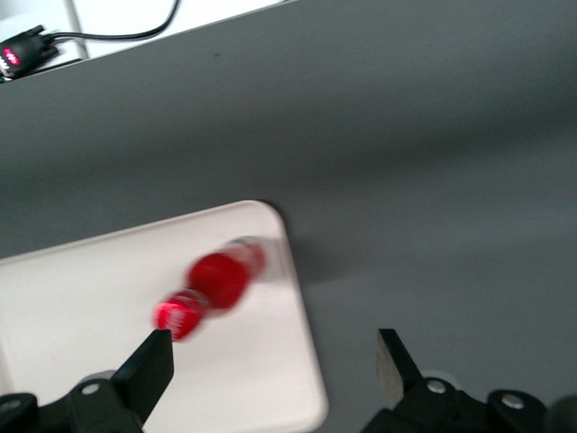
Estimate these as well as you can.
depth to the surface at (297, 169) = 38.0 centimetres
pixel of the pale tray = (82, 299)
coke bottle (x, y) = (217, 280)
